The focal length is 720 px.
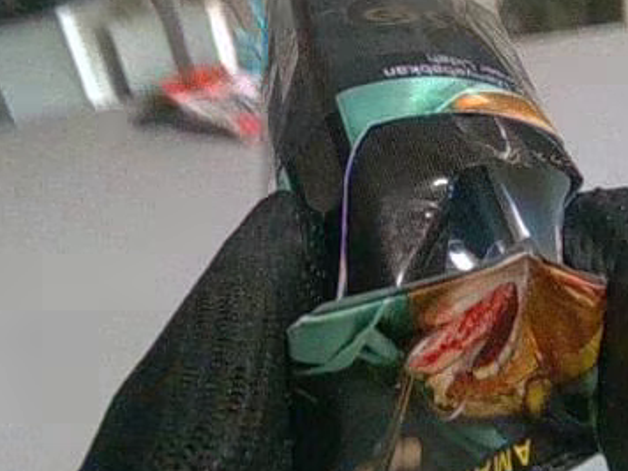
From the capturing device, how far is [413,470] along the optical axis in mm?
77

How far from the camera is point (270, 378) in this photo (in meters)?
0.07

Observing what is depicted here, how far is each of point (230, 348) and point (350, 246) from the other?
2.2cm

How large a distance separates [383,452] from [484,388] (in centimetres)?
1.2

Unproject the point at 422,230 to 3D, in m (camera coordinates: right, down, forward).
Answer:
(0.012, -0.001, 0.079)

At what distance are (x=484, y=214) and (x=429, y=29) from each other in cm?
4.0

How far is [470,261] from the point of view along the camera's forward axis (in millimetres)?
78

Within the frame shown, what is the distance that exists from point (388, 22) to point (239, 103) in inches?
16.27

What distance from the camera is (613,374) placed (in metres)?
0.07

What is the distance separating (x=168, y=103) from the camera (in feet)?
1.71

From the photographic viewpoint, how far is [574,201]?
8.7 cm

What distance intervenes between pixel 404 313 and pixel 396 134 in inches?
1.00

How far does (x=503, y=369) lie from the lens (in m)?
0.07

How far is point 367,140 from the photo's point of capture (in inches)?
3.42

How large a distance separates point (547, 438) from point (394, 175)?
34 mm

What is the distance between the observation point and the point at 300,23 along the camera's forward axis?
0.368 ft

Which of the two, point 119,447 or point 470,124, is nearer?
point 119,447

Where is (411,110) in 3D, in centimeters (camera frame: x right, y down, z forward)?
(1.2, -1.6, 9.0)

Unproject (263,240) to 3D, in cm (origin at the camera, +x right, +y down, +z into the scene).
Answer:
(-0.5, 0.0, 8.1)
